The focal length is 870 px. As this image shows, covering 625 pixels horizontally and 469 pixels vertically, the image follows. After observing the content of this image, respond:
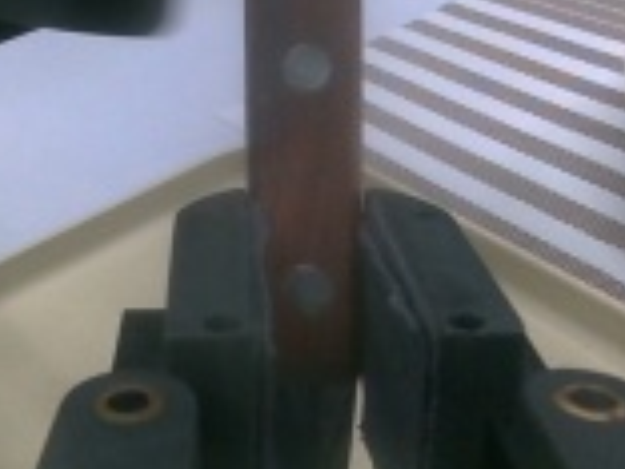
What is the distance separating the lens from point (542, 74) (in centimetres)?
35.5

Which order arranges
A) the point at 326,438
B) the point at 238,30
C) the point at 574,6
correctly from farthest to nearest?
the point at 238,30 → the point at 574,6 → the point at 326,438

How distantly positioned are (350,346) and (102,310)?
185mm

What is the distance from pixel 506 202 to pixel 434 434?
0.223 m

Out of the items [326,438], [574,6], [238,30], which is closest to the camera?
[326,438]

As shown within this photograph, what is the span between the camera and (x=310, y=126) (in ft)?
0.292

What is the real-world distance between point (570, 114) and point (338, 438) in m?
0.258

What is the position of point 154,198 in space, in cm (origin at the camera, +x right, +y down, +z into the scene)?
(-5.5, -1.2, 29.5)

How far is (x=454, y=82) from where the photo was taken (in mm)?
358

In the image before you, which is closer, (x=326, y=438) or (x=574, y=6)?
(x=326, y=438)

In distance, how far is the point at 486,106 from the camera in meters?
0.340

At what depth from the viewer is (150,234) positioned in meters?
0.291

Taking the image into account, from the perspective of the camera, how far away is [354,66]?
9.1cm

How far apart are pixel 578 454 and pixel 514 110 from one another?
0.936 feet

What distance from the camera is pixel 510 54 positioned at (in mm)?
371

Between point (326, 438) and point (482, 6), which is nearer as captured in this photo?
point (326, 438)

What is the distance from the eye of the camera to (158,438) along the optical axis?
0.203ft

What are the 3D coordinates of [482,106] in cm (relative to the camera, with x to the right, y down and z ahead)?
(6.4, -4.9, 34.0)

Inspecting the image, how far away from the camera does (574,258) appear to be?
0.867 ft

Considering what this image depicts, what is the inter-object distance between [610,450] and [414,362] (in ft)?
0.055

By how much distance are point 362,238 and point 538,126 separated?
0.249 m

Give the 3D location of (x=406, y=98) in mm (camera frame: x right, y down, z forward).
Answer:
(37, -55, 353)
